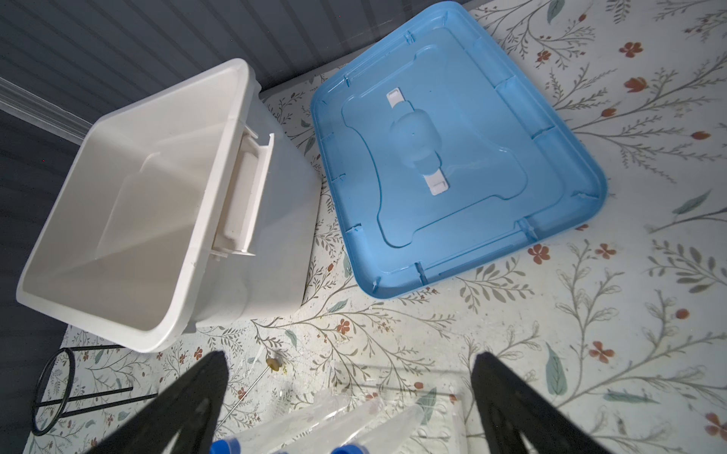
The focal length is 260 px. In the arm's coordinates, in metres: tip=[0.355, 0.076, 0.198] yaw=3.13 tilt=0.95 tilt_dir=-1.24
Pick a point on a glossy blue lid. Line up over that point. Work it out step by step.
Glossy blue lid: pixel (453, 137)
Spot straight below the gripper: (427, 347)
Error right in the image ~ 0.058 m
Error up in the image ~ 0.210 m
Image right, in the arm's axes = (cos(yaw), sin(yaw)) = (cos(3.13), sin(3.13)) = (-1.000, 0.012)
Image up, in the arm's axes = (-sin(yaw), cos(yaw)) = (-0.012, -1.000)
Move = error right * image right + error up * image up = 0.058 * (-1.000, 0.012) + 0.210 * (-0.012, -1.000) = (-0.061, -0.209) m
Goal = tip + move = (0.355, 0.076) + (-0.061, -0.209) = (0.294, -0.133) m
Distance to move = sqrt((-0.061)**2 + (-0.209)**2) = 0.218 m
Lined up already (within 0.02 m)? 0.218 >= 0.02, so no
